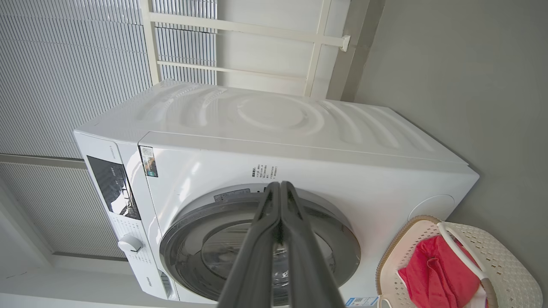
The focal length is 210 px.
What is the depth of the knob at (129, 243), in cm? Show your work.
True size ≈ 5.3 cm
Edge pixels: (121, 238), (138, 250)
Size in pixels = sqrt((138 - 121)^2 + (250 - 238)^2) = 21 px
Distance = focal length * true size / size in pixels = 210 * 5.3 / 21 = 53.0 cm
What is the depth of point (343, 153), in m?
0.44
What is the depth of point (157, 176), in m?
0.42
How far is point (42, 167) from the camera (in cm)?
145.1
